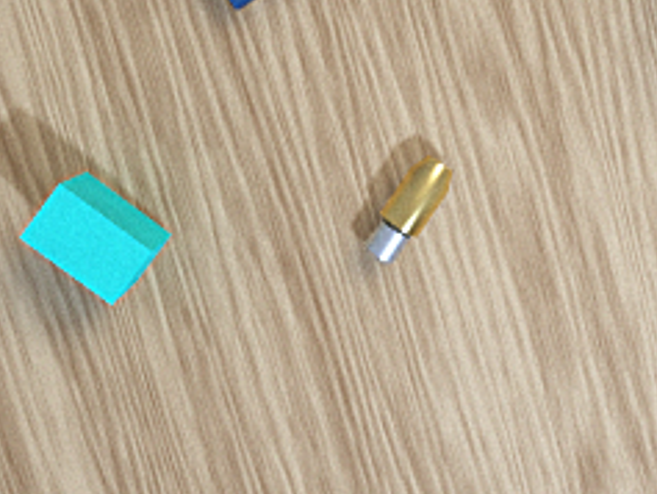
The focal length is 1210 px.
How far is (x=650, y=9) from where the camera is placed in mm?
408

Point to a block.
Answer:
(95, 237)

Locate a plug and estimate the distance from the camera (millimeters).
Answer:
(408, 209), 409 millimeters

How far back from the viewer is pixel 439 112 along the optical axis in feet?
1.372

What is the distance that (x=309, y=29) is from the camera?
416 millimetres

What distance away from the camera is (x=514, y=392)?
1.422 feet

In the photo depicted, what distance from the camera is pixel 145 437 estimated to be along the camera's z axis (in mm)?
444

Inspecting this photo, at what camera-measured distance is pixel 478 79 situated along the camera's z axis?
16.36 inches

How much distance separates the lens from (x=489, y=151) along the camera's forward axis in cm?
41.9
